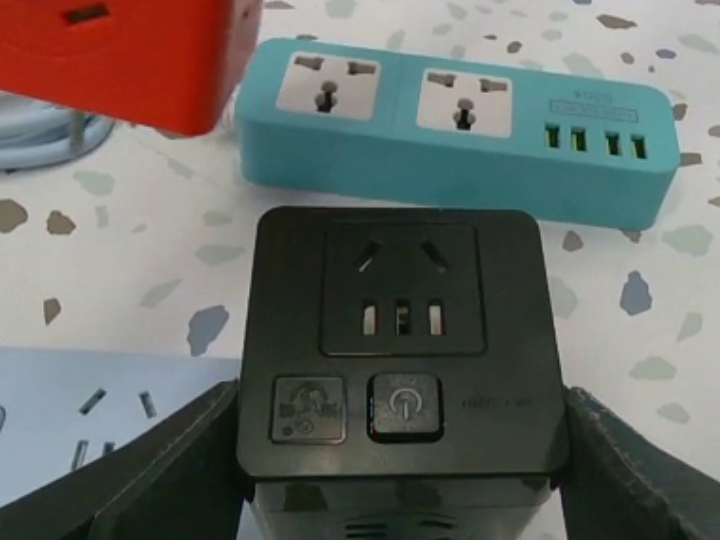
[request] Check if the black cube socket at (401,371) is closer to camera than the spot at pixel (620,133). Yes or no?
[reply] Yes.
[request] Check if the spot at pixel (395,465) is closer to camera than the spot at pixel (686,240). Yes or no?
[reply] Yes.
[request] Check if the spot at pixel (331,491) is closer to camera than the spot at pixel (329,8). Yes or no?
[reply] Yes.
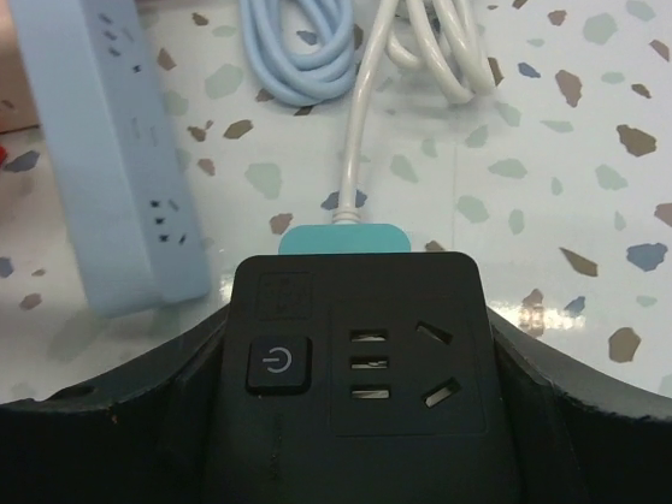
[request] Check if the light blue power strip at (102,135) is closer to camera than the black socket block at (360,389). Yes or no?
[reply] No.
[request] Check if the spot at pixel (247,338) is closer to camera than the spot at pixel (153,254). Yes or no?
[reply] Yes.
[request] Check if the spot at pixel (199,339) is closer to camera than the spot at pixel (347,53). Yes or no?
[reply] Yes.
